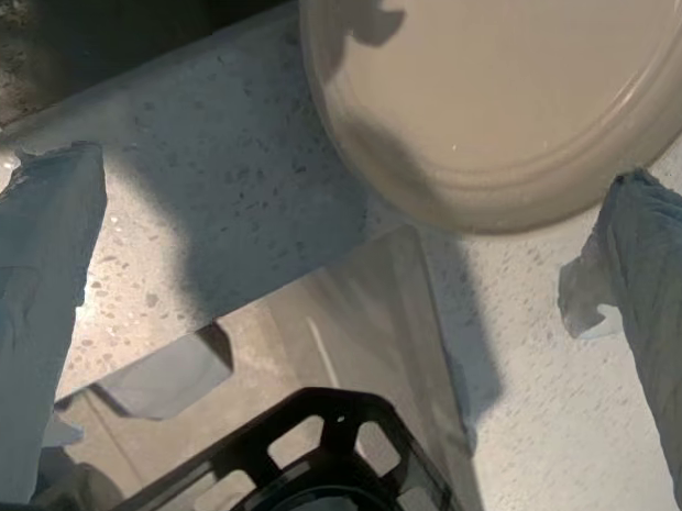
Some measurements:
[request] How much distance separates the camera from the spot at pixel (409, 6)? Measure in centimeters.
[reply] 24.5
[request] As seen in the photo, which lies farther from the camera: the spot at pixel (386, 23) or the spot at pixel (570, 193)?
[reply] spot at pixel (570, 193)
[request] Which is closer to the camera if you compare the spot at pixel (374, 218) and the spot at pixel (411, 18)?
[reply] spot at pixel (411, 18)
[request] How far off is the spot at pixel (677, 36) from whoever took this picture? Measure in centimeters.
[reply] 29.1
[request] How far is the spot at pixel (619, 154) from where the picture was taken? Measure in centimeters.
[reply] 29.2
